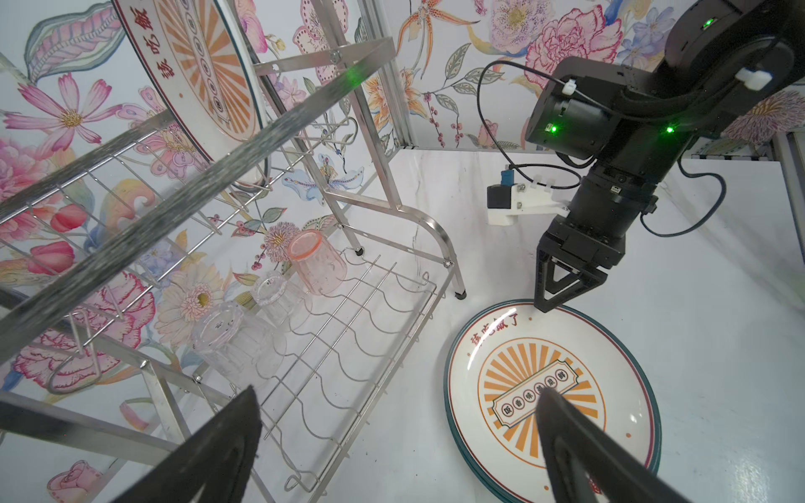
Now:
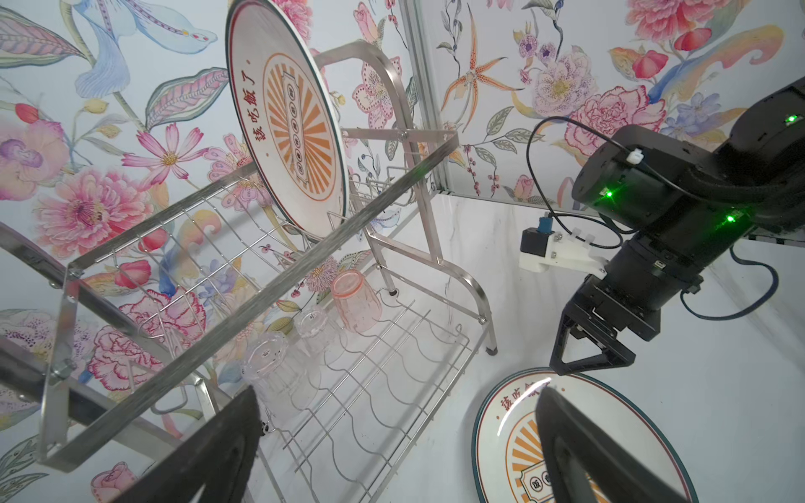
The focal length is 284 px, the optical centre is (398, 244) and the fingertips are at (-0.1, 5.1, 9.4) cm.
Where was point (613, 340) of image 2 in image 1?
[586, 265]
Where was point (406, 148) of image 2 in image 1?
[339, 68]
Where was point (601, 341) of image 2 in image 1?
[576, 267]
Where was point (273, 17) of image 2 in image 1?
out of view
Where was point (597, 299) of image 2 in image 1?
[563, 235]
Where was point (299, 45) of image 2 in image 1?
out of view
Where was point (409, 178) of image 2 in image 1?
[335, 88]
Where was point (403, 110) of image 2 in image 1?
[334, 29]
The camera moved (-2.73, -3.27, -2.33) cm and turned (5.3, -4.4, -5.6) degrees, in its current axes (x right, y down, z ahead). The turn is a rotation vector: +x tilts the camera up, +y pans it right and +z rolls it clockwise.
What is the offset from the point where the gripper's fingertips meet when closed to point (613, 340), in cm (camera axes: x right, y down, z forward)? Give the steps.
Same point in image 1: (586, 265)
Lens distortion: small, but non-square pixels can throw off triangulation
Depth: about 25.6 cm
Right of the camera: about 19.5 cm
Down from the camera: about 8.2 cm
Offset = (right, down, depth) - fingertips = (19.5, 8.2, 25.6) - (-0.1, 5.1, 9.4) = (19.6, 3.1, 16.2) cm
Between the fingers? no
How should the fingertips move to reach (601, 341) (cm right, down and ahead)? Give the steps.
Same point in image 1: (576, 267)
Lens distortion: small, but non-square pixels can throw off triangulation
Depth: about 26.1 cm
Right of the camera: about 18.8 cm
Down from the camera: about 8.4 cm
Offset = (right, down, depth) - fingertips = (18.8, 8.4, 26.1) - (-0.1, 5.1, 9.4) = (18.9, 3.3, 16.7) cm
Between the fingers? no
